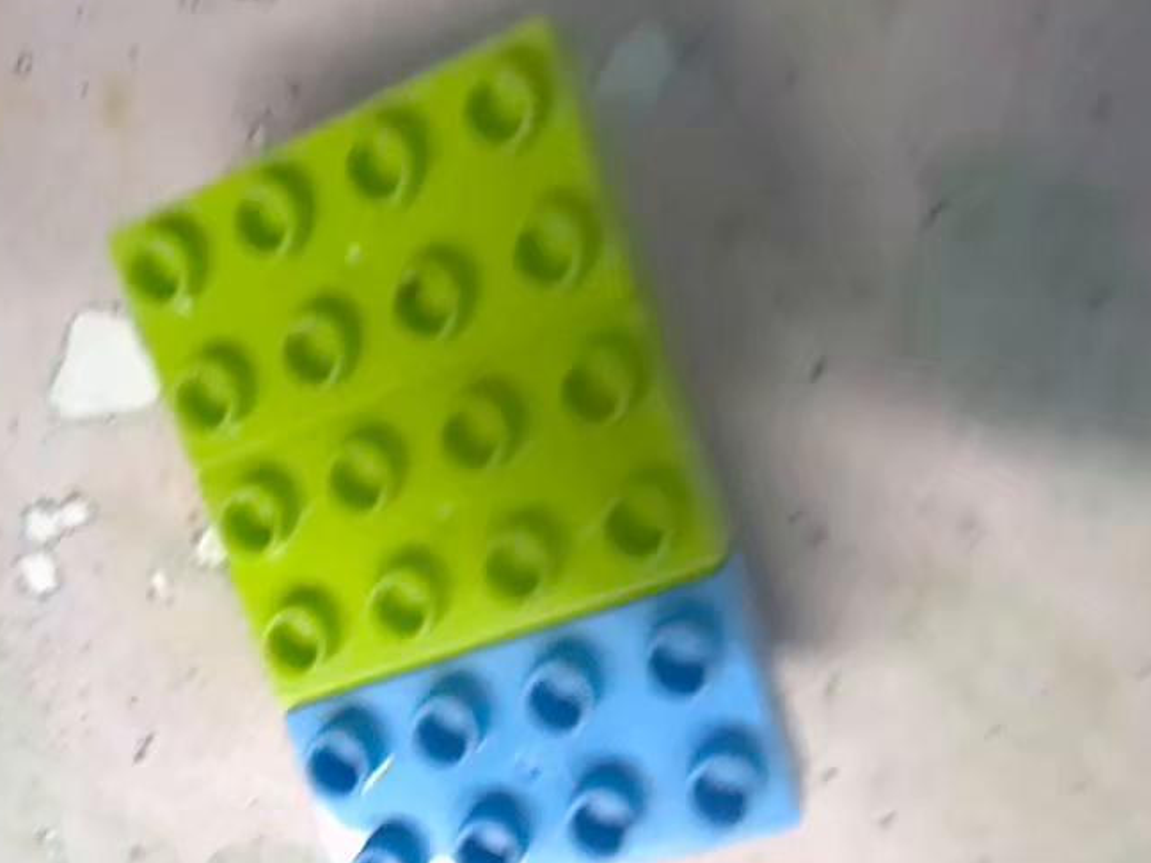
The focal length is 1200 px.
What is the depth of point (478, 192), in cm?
14.5
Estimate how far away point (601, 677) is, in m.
0.152
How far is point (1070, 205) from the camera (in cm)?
16.4
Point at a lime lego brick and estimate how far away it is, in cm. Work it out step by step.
Pixel: (386, 300)
Edges: (192, 458), (638, 291)
Apparent size = √((638 - 192)² + (458 - 291)²) = 476 px
Physical size ≈ 6.2 cm
Depth = focal length · physical size / apparent size = 1200 · 6.2 / 476 = 15.6 cm
